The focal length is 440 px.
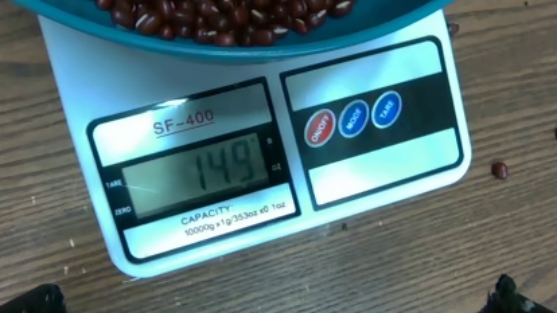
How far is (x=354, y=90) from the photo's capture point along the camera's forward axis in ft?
0.567

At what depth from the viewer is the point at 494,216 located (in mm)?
200

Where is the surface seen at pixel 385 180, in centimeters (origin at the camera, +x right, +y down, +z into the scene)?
(4.4, 1.0, 17.8)

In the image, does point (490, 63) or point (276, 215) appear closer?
point (276, 215)

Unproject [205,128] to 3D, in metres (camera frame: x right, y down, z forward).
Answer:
(-0.027, -0.011, 0.165)

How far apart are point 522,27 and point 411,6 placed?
14.1cm

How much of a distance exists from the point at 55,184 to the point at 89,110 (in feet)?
0.127

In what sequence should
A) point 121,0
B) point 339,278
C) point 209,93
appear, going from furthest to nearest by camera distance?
1. point 339,278
2. point 209,93
3. point 121,0

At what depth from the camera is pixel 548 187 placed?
20.4 centimetres

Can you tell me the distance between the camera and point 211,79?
16.4 cm

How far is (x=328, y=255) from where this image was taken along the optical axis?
0.620 feet

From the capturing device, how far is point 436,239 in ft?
0.642

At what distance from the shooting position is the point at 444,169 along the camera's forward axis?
181mm

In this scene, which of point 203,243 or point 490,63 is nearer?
point 203,243

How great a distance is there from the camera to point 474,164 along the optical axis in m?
0.200

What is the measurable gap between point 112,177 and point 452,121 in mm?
137

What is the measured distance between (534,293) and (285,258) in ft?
0.393

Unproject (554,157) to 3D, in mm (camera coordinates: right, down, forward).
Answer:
(132, 1, 205)

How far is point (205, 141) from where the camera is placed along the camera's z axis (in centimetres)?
16.5

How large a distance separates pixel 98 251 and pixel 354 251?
4.19 inches

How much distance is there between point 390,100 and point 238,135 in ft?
0.205

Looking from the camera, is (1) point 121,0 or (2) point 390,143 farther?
(2) point 390,143

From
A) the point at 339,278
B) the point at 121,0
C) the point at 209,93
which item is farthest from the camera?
the point at 339,278
